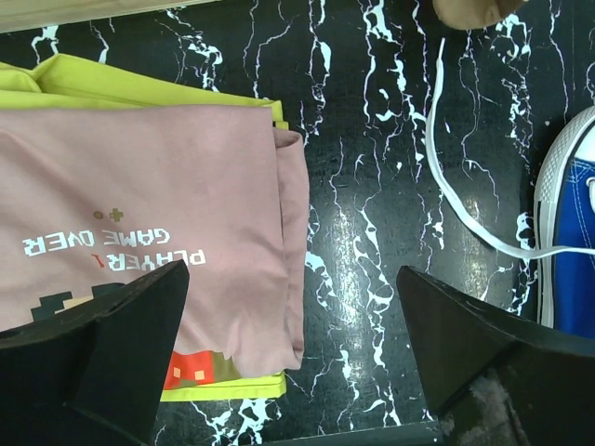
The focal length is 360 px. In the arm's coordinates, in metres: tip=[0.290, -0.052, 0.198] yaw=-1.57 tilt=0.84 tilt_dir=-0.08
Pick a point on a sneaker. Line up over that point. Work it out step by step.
Sneaker: pixel (564, 190)
Spot straight below the gripper: (279, 244)
Gap right in the picture: about 0.258 m
Gap up in the picture: about 0.050 m
Picture right, in the arm's axes = (cos(yaw), sin(yaw)) = (cos(-1.57), sin(-1.57)) = (0.001, -1.000)
Picture up, in the arm's axes = (-sin(yaw), cos(yaw)) = (1.000, 0.001)
Move = gap right * picture right + gap up * picture up = 0.258 * (0.001, -1.000) + 0.050 * (1.000, 0.001) = (0.050, -0.258) m
Goal = tip + move = (0.290, -0.052) + (0.050, -0.258) = (0.340, -0.310) m
Length of the move = sqrt(0.050^2 + (-0.258)^2) = 0.263 m
Already lined up (within 0.02 m)? 0.263 >= 0.02, so no
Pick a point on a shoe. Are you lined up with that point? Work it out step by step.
Shoe: pixel (461, 14)
Spot straight below the gripper: (279, 244)
Gap right in the picture: about 0.136 m
Gap up in the picture: about 0.180 m
Picture right, in the arm's axes = (cos(yaw), sin(yaw)) = (cos(-1.57), sin(-1.57)) = (0.001, -1.000)
Picture up, in the arm's axes = (-sin(yaw), cos(yaw)) = (1.000, 0.001)
Move = gap right * picture right + gap up * picture up = 0.136 * (0.001, -1.000) + 0.180 * (1.000, 0.001) = (0.180, -0.136) m
Goal = tip + move = (0.290, -0.052) + (0.180, -0.136) = (0.470, -0.188) m
Length of the move = sqrt(0.180^2 + (-0.136)^2) = 0.226 m
Lined up (within 0.02 m)? 0.226 >= 0.02, so no
